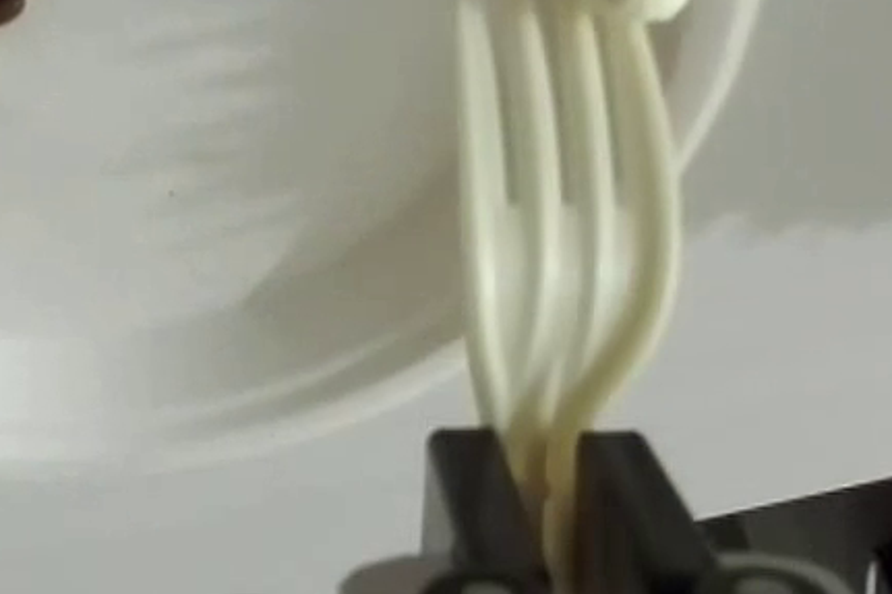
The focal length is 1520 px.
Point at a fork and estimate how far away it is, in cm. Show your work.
Pixel: (561, 121)
Endpoints: (465, 267), (678, 258)
Apparent size = sqrt((678 - 465)^2 + (267 - 258)^2) = 213 px
Physical size: about 2.3 cm
Depth = focal length * physical size / apparent size = 1520 * 2.3 / 213 = 16.4 cm
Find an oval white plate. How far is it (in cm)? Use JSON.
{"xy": [147, 290], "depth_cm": 30.0}
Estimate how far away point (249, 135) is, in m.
0.270
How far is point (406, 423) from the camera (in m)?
0.352
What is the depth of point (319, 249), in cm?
29.5
